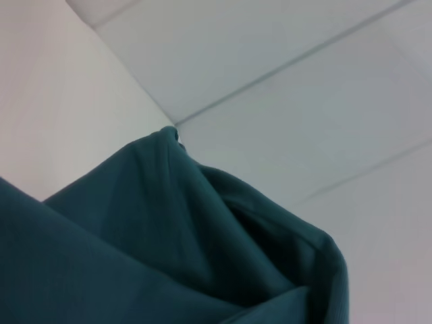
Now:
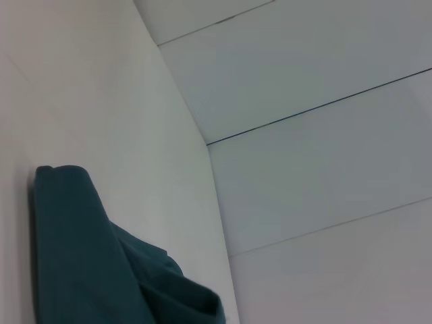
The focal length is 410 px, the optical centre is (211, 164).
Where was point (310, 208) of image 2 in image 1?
[299, 176]
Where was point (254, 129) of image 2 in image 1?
[227, 98]
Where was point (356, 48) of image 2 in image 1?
out of view
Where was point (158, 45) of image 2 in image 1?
[93, 27]
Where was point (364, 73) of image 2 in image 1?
[335, 14]
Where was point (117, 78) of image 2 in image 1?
[23, 82]
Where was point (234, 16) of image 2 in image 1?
out of view
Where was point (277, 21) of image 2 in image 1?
out of view
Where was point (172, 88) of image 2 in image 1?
[121, 72]
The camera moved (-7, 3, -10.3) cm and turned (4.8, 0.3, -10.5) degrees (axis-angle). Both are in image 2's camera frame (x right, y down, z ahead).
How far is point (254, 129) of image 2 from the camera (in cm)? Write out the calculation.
In image 1: (227, 98)
Lens distortion: small
Corrected for the turn = (227, 98) rotated by (-4.8, -0.3, 10.5) degrees = (233, 136)
Shift in x = 233 - 254 = -21 px
Pixels from centre = 233 - 211 = 22 px
Depth = (focal length * move right - pixels from centre * move ahead) / shift = (410 * (-7) - 22 * (-10.3)) / (-21) = (-2870 - (-226.6)) / (-21) = -2643.4 / (-21) = 125.9 cm
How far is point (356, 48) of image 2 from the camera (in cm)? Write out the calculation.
In image 1: out of view, so can't triangulate
Depth ≈ 107.8 cm
